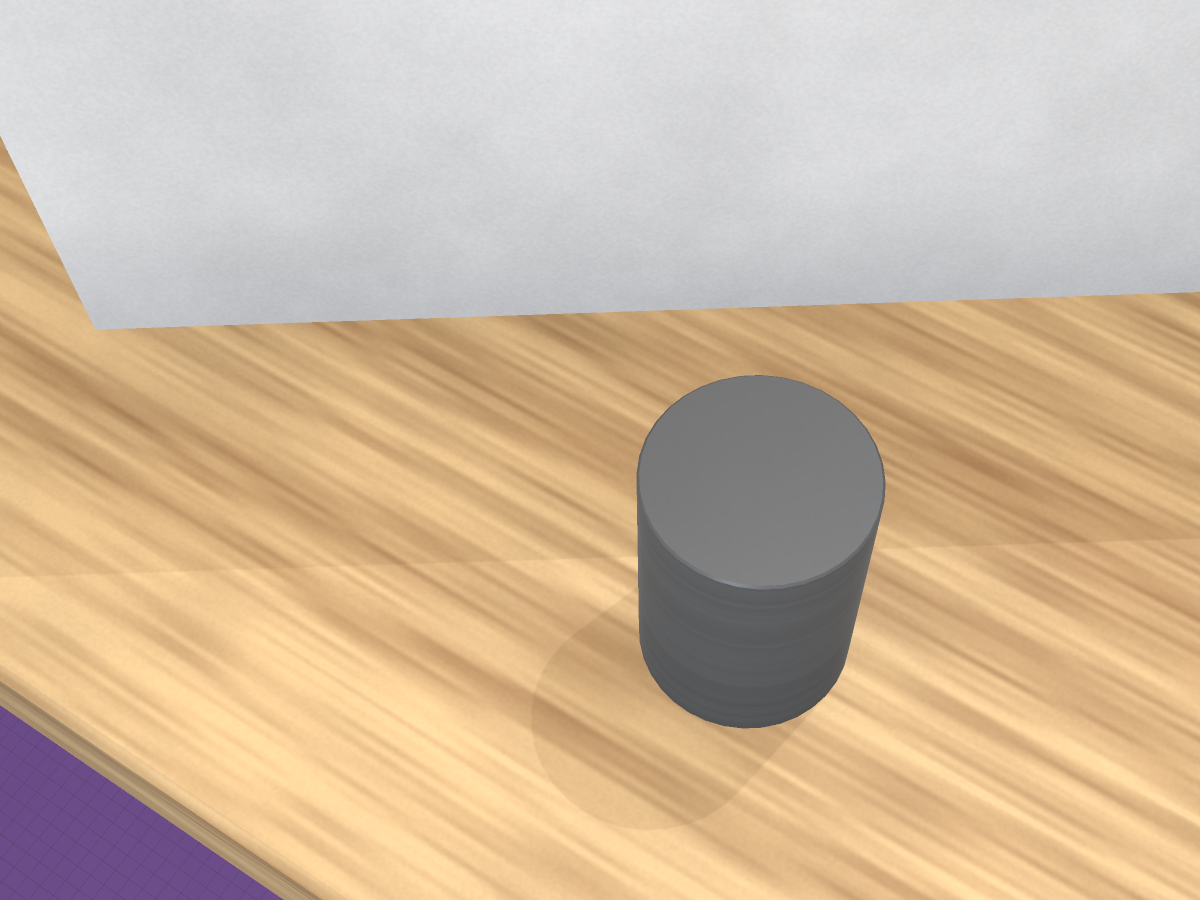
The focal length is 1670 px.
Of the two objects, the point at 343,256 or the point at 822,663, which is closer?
the point at 822,663

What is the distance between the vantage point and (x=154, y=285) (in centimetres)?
30.8

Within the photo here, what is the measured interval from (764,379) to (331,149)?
85 millimetres

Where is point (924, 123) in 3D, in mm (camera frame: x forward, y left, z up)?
(275, -54, 54)

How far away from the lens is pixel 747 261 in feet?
1.003

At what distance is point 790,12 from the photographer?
0.831 feet

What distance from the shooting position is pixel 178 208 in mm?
289

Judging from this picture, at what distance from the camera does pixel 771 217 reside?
0.968 feet

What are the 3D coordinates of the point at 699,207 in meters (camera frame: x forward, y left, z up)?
(0.292, -0.017, 0.043)

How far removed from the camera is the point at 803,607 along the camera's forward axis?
0.237 meters

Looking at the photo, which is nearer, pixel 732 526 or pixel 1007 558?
pixel 732 526

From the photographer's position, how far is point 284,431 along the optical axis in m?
0.306

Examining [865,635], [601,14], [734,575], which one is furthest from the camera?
[865,635]

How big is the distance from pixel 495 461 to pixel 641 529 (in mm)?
65

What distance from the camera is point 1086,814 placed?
26.4 centimetres

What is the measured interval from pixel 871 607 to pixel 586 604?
0.049 metres

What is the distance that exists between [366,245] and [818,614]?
0.366 feet

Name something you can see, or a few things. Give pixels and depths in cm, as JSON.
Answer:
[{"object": "cylinder", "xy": [753, 546], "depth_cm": 23.3}]
